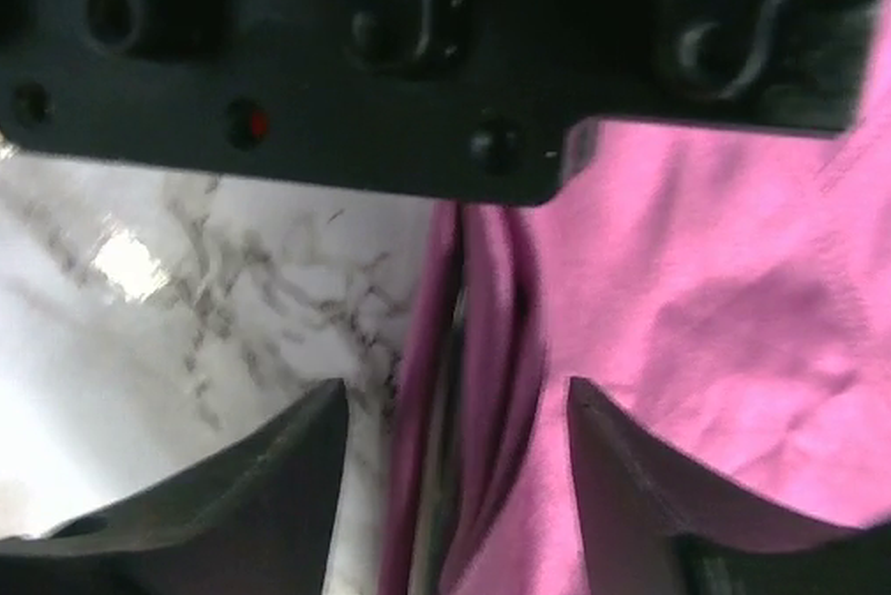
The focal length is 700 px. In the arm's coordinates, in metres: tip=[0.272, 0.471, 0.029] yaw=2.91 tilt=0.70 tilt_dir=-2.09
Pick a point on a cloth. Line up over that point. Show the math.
Cloth: pixel (814, 313)
Where the gripper would land: (445, 381)
Gap right in the image ≈ 0.097 m
Gap up in the image ≈ 0.010 m
Image right, in the arm's axes = (cos(yaw), sin(yaw)) = (cos(2.91), sin(2.91)) = (-0.973, 0.230)
Image up, in the arm's axes = (-sin(yaw), cos(yaw)) = (-0.230, -0.973)
Move = gap right × image right + gap up × image up = 0.097 × (-0.973, 0.230) + 0.010 × (-0.230, -0.973) = (-0.097, 0.013) m
Goal = tip + move = (0.272, 0.471) + (-0.097, 0.013) = (0.175, 0.484) m
Length of the move = √((-0.097)² + 0.013²) = 0.098 m
Lined up to begin with (within 0.02 m)? 0.098 ≥ 0.02, so no
